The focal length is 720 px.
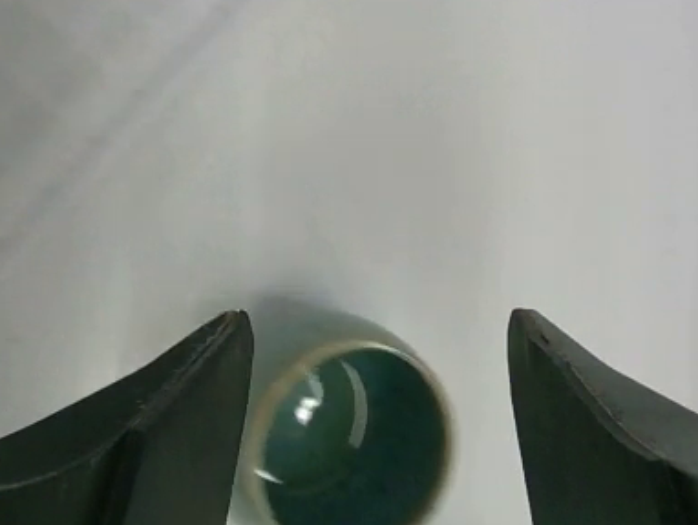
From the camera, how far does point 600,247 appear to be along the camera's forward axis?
0.448 meters

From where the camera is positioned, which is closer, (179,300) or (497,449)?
(179,300)

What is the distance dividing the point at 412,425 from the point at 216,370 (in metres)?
0.227

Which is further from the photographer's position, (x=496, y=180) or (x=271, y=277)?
(x=496, y=180)

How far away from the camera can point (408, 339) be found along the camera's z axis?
393 mm

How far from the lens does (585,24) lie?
0.442 meters

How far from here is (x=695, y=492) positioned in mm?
60

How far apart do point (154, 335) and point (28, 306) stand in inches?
2.21

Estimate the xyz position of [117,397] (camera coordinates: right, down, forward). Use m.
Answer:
(-0.031, 0.018, 0.099)

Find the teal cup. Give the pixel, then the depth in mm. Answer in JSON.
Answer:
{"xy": [344, 456], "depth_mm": 366}

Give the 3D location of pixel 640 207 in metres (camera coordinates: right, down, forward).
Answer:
(0.191, -0.036, 0.460)

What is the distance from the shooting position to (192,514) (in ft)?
0.353

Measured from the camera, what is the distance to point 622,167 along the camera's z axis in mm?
454

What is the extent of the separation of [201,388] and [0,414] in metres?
0.243

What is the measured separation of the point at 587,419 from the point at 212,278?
10.88 inches

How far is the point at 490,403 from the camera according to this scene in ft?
1.361

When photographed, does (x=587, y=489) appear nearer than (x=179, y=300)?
Yes

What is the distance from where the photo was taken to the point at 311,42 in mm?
369
